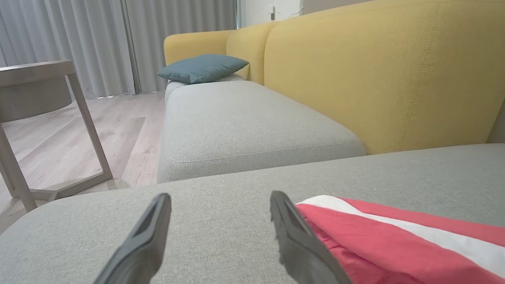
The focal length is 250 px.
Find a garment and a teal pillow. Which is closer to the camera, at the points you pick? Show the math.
Garment: pixel (449, 276), depth ≈ 17.3 cm
Teal pillow: pixel (201, 69), depth ≈ 159.5 cm
Depths: 17.3 < 159.5
Closer: garment
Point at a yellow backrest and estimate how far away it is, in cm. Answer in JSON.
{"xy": [399, 62], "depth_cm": 58.3}
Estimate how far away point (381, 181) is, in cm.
38.1
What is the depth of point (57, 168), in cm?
144.3
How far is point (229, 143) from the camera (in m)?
0.655
